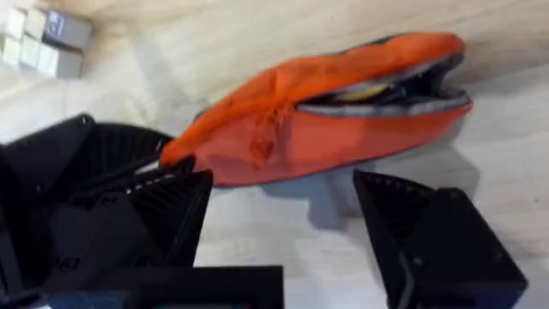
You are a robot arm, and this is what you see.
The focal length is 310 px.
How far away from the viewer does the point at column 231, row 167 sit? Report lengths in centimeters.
Around 23.1 centimeters.
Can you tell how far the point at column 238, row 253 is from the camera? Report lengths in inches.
Around 12.6 inches.
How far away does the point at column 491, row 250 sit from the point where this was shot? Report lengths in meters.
Around 0.108 meters.
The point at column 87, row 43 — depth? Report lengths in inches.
Around 14.3 inches.
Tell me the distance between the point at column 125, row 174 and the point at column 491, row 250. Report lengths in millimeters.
Around 202 millimeters.
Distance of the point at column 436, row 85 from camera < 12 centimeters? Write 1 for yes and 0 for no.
0
